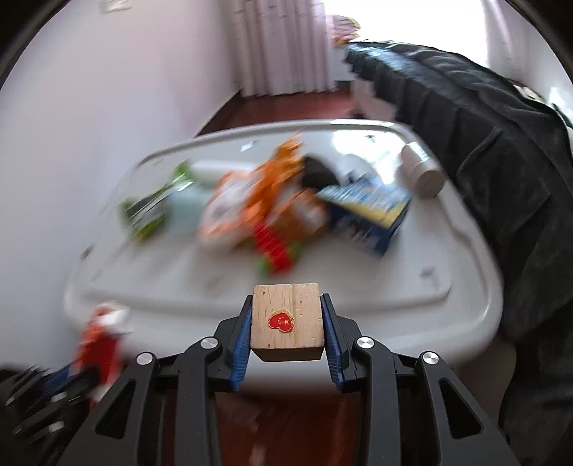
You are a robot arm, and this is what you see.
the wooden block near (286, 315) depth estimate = 10 cm
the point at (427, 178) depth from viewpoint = 23 cm
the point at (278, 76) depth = 143 cm
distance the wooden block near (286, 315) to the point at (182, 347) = 14 cm
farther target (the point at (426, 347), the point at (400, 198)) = the point at (400, 198)
